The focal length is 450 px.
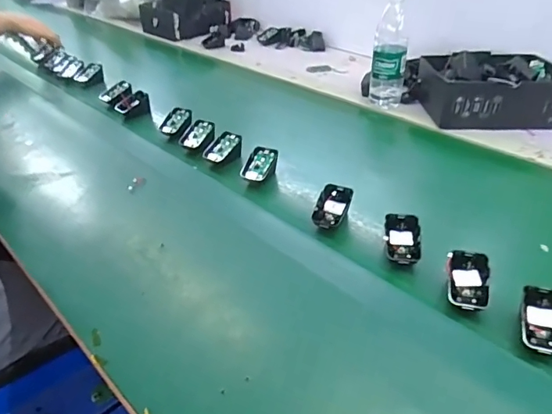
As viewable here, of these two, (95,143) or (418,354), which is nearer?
(418,354)

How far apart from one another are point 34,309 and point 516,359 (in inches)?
25.18

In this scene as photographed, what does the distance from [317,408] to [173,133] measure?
1.989 feet

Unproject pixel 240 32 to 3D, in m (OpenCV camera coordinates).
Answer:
(-0.115, -0.566, 1.451)

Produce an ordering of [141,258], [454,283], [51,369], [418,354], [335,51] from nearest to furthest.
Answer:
1. [418,354]
2. [454,283]
3. [141,258]
4. [51,369]
5. [335,51]

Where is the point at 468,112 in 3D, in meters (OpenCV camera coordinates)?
(0.357, -0.176, 0.829)

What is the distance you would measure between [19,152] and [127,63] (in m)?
0.890

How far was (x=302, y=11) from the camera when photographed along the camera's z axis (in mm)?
1375

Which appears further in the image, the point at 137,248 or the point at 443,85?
the point at 443,85

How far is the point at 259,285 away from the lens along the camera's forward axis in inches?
21.79

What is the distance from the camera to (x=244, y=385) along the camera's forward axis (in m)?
0.444

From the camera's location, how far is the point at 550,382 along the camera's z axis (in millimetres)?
425

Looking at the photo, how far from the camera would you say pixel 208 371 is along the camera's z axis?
0.454 meters

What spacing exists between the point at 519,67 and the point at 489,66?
5.5 cm

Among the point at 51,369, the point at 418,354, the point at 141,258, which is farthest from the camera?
the point at 51,369

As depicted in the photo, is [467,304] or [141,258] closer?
[467,304]

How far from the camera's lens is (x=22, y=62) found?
1333mm

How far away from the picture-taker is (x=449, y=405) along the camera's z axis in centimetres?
41.0

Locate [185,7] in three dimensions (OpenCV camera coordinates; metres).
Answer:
(-0.284, -0.627, 1.406)

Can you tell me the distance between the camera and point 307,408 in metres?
0.423

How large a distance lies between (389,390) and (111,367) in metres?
0.281

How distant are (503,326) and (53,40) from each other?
140.5 cm

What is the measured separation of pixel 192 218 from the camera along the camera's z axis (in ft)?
2.153
